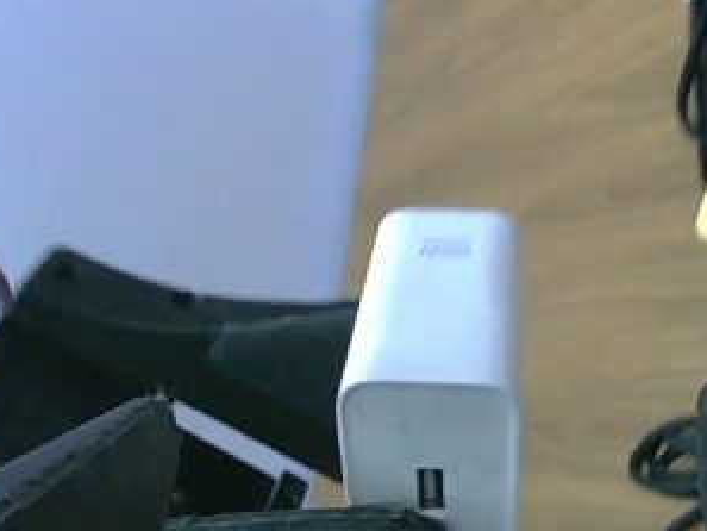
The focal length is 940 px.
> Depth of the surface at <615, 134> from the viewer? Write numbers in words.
Fifty-nine centimetres
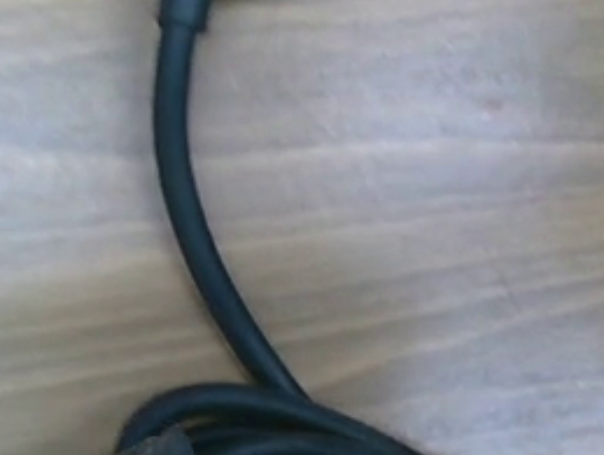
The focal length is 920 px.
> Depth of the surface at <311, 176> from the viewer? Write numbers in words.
Twenty centimetres
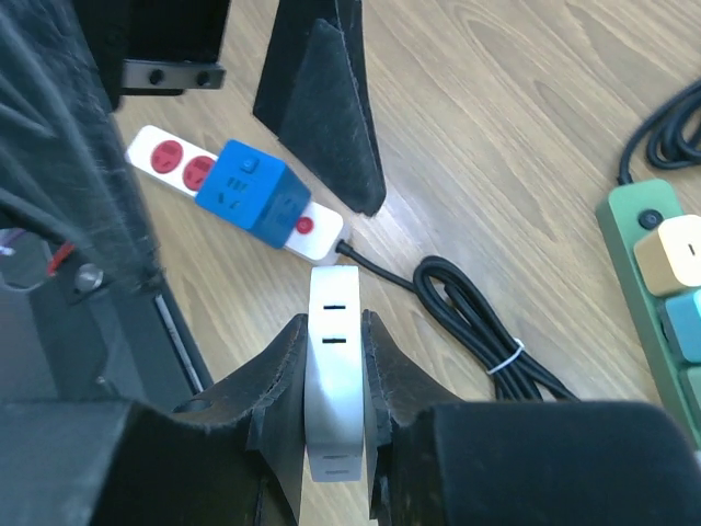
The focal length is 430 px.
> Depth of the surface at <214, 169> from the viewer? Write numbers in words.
Thirty-four centimetres
